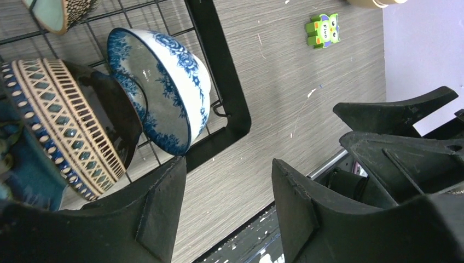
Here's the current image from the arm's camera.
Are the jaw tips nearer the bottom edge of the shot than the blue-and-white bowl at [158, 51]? Yes.
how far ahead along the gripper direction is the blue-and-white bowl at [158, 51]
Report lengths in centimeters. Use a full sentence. Depth-wise, along the approach, the blue-and-white bowl at [158, 51] lies in front of the fingers by 6.4 cm.
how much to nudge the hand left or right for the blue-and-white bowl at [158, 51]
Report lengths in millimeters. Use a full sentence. With respect to the gripper tips, the lateral displacement of the blue-and-white bowl at [158, 51] is 48 mm left.
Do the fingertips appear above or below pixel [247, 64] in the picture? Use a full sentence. In the picture, the fingertips are below pixel [247, 64].
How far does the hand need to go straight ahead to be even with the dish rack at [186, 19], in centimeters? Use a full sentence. The forward offset of the dish rack at [186, 19] from the gripper's fingertips along the gripper's pointing direction is 20.6 cm.
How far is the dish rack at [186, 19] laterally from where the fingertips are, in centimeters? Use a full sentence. Seen from the wrist camera, the dish rack at [186, 19] is offset from the fingertips by 5.3 cm left.
